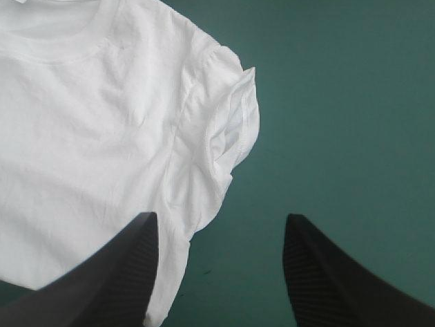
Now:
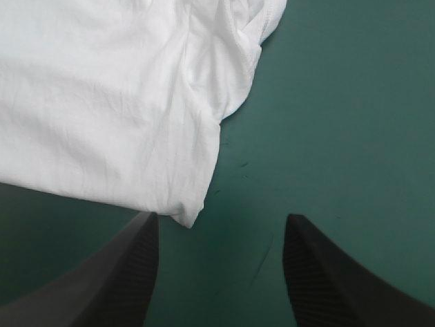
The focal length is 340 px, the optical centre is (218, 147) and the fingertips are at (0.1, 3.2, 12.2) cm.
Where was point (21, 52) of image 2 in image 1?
[17, 155]
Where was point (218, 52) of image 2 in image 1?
[195, 176]
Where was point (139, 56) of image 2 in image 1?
[125, 168]
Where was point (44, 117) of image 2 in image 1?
[32, 217]
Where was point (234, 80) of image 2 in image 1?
[207, 201]
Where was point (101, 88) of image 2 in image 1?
[88, 196]
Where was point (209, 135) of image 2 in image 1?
[179, 251]
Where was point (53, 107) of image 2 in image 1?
[41, 209]
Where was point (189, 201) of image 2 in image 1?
[155, 312]
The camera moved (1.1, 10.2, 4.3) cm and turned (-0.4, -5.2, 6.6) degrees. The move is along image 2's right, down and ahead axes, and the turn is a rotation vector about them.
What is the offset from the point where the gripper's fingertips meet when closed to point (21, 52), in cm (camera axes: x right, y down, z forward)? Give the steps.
Same point in image 1: (17, 155)
Lens distortion: small
Corrected for the turn = (17, 155) rotated by (0.4, 5.2, -6.6) degrees = (59, 173)
Parallax in y = 173 - 52 = 121 px
Pixels from centre = 173 - 147 = 26 px
Depth = (focal length * move down - pixels from centre * move ahead) / parallax = (340 * 10.2 - 26 * 4.3) / 121 = (3468 - 111.8) / 121 = 3356.2 / 121 = 27.7 cm
Right of the camera ≈ -15.7 cm
Down from the camera ≈ -7.7 cm
Offset = (right, down, depth) - fingertips = (-15.7, -7.7, 27.7) - (0.1, 3.2, 12.2) = (-15.8, -10.9, 15.5) cm
If I closed now, would that point be between the fingertips? no
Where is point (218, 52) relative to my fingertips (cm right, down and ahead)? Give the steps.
Same point in image 1: (195, 176)
Lens distortion: small
Corrected for the turn = (195, 176) rotated by (0.4, 5.2, -6.6) degrees = (229, 174)
Parallax in y = 174 - 52 = 122 px
Pixels from centre = 174 - 147 = 27 px
Depth = (focal length * move down - pixels from centre * move ahead) / parallax = (340 * 10.2 - 27 * 4.3) / 122 = (3468 - 116.1) / 122 = 3351.9 / 122 = 27.5 cm
Right of the camera = (x - centre x) * depth / focal length = (218 - 218) * 27.5 / 340 = 0.0 cm
Down from the camera = (y - centre y) * depth / focal length = (52 - 147) * 27.5 / 340 = -7.7 cm
Offset = (right, down, depth) - fingertips = (0.0, -7.7, 27.5) - (0.1, 3.2, 12.2) = (-0.1, -10.9, 15.3) cm
If I closed now, would that point be between the fingertips? no
